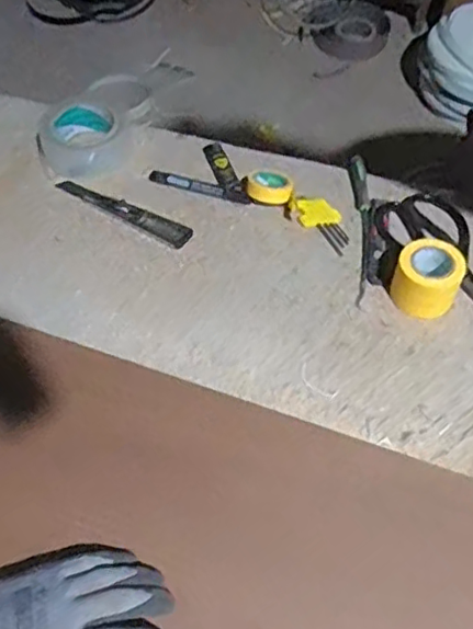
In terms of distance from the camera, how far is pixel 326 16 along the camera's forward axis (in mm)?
2537

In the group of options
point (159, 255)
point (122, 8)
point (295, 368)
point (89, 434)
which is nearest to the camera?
point (89, 434)

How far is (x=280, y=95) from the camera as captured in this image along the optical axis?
2.444 metres

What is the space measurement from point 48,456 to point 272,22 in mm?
2328

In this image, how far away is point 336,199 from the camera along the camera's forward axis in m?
0.828

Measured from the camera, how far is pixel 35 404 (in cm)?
62.8

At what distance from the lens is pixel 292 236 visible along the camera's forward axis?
805 millimetres

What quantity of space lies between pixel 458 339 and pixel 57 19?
2432 millimetres

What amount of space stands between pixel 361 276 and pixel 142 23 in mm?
2202

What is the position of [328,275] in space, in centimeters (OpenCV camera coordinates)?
(10.2, -4.2, 76.4)

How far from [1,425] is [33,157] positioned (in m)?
0.413

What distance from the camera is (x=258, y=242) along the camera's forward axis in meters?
0.794

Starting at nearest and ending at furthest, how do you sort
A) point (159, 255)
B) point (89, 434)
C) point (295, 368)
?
point (89, 434), point (295, 368), point (159, 255)

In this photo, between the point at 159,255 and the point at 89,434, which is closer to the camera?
the point at 89,434

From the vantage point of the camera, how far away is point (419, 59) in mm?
2319

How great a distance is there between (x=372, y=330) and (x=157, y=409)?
0.246m

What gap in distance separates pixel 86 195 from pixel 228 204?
0.183 meters

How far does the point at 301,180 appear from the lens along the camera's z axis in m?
0.837

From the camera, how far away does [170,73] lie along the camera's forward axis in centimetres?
250.3

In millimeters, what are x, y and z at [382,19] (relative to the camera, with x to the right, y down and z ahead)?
(515, -1048, 2495)

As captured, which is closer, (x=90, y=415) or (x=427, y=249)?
(x=90, y=415)

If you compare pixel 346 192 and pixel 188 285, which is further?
pixel 346 192

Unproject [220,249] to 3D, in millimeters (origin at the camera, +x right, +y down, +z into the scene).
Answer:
(-20, -74, 786)
